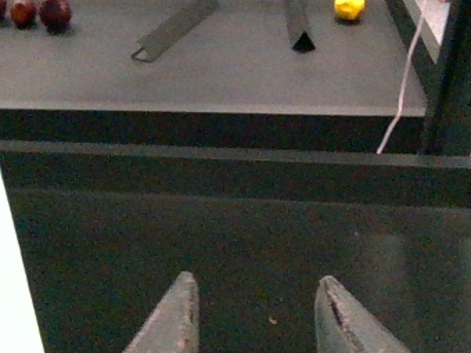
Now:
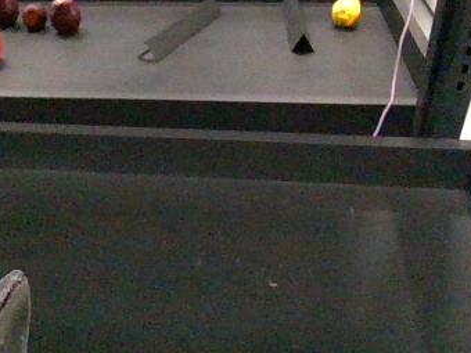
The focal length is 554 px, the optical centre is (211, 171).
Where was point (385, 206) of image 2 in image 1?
[392, 229]
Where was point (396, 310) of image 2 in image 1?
hidden
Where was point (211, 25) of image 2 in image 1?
[207, 18]
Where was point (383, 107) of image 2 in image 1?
[390, 118]
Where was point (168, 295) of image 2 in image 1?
hidden
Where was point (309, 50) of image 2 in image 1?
[311, 48]
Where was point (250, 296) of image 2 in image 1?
[248, 337]
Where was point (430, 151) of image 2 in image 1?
[440, 170]
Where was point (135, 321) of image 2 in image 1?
out of view
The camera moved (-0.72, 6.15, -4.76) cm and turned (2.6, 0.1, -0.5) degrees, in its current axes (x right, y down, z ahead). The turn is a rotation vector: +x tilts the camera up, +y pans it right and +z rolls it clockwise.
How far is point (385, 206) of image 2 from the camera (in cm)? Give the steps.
Match in image 1: (392, 229)
Lens distortion: small
With the camera's turn undone = (392, 229) rotated by (-2.6, -0.1, 0.5) degrees = (391, 256)
Parallax in y = 256 - 206 = 50 px
Pixels from centre = 256 - 171 = 85 px
Depth = (focal length · move down - pixels from centre · move ahead) / parallax = (554 · 6.15 - 85 · (-4.76)) / 50 = (3407.1 - (-404.6)) / 50 = 3811.7 / 50 = 76.2 cm
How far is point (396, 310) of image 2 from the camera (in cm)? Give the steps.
Match in image 1: hidden, so can't triangulate
Depth by eye ≈ 60.8 cm
